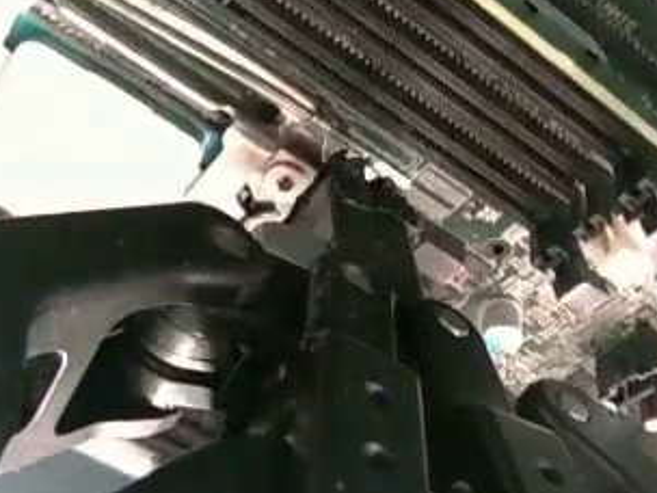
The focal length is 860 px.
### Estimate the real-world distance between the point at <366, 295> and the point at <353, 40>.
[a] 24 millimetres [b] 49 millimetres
b

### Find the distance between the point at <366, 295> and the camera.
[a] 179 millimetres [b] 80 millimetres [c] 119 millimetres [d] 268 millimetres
c

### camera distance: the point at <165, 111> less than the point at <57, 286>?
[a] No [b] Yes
a

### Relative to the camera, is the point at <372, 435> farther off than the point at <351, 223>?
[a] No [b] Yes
a

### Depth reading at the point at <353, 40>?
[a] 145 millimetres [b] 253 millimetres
a

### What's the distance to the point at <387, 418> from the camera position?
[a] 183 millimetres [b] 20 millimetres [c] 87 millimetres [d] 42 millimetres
c

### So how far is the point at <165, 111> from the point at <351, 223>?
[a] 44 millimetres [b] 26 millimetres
a

